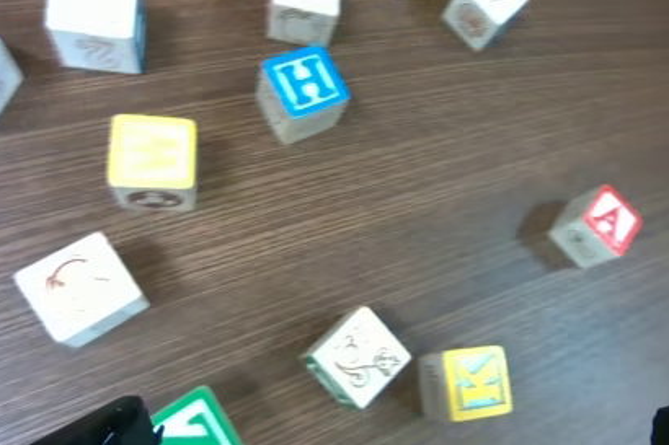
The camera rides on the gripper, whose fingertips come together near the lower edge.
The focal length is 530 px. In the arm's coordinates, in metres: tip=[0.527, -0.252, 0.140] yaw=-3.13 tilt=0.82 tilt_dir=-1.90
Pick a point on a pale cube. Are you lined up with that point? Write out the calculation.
Pale cube: at (79, 287)
Where the gripper would land if lowered straight down: (290, 411)
Error right in the image ≈ -0.083 m
Error up in the image ≈ 0.042 m
Image right, in the arm's axes = (cos(yaw), sin(yaw)) = (cos(-3.13), sin(-3.13)) = (-1.000, -0.012)
Image up, in the arm's axes = (-sin(yaw), cos(yaw)) = (0.012, -1.000)
Move = error right × image right + error up × image up = -0.083 × (-1.000, -0.012) + 0.042 × (0.012, -1.000) = (0.084, -0.041) m
Target = tip + move = (0.527, -0.252) + (0.084, -0.041) = (0.611, -0.293) m
Distance to move = √(0.084² + (-0.041)²) = 0.093 m
Lined up (within 0.02 m)? 0.093 ≥ 0.02, so no
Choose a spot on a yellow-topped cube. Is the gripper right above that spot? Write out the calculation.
Yellow-topped cube: at (152, 163)
Where the gripper would land if lowered straight down: (290, 411)
Error right in the image ≈ -0.066 m
Error up in the image ≈ 0.093 m
Image right, in the arm's axes = (cos(yaw), sin(yaw)) = (cos(-3.13), sin(-3.13)) = (-1.000, -0.012)
Image up, in the arm's axes = (-sin(yaw), cos(yaw)) = (0.012, -1.000)
Move = error right × image right + error up × image up = -0.066 × (-1.000, -0.012) + 0.093 × (0.012, -1.000) = (0.067, -0.092) m
Target = tip + move = (0.527, -0.252) + (0.067, -0.092) = (0.594, -0.344) m
Distance to move = √(0.067² + (-0.092)²) = 0.114 m
Lined up (within 0.02 m)? 0.114 ≥ 0.02, so no
